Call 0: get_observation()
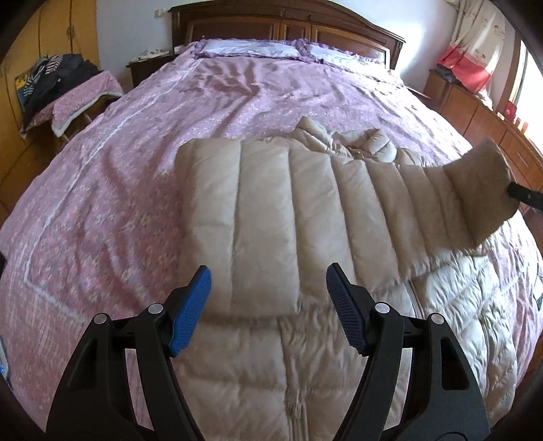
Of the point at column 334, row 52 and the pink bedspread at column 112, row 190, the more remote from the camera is the point at column 334, row 52.
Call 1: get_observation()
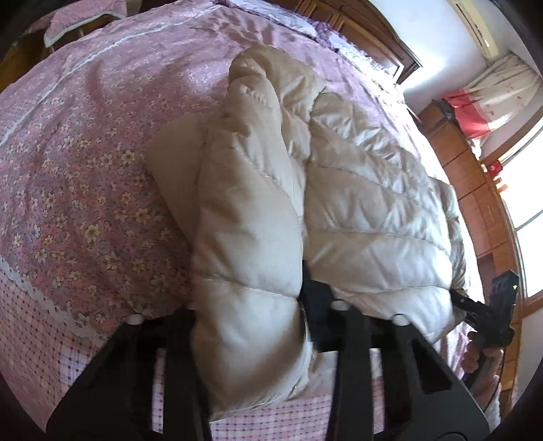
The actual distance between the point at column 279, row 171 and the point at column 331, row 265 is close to 3.0 inches.
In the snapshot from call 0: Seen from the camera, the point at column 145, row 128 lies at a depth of 13.6 inches.
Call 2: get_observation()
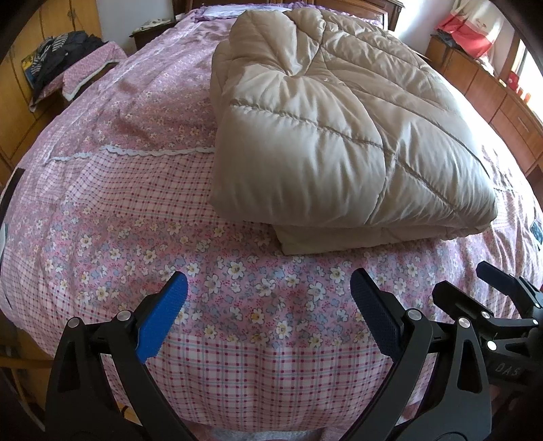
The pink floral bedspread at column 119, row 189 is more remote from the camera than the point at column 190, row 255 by 0.8 inches.
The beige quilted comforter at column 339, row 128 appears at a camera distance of 2.9 inches.
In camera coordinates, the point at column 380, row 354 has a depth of 4.0 inches.
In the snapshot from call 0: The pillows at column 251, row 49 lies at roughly 38.9 inches from the camera.
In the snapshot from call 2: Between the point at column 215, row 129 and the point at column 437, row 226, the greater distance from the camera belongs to the point at column 215, row 129.
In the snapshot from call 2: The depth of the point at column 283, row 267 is 5.2 inches.
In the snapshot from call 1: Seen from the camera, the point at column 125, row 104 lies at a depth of 5.9 inches.
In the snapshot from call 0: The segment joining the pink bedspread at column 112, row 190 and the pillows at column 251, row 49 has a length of 50.4 inches.
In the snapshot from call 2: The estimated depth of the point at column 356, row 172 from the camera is 3.0 inches.
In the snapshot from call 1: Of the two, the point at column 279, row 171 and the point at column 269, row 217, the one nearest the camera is the point at column 269, row 217.
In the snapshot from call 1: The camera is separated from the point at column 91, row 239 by 3.6 inches.
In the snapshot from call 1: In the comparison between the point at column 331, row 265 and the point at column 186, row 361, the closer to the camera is the point at column 186, row 361.
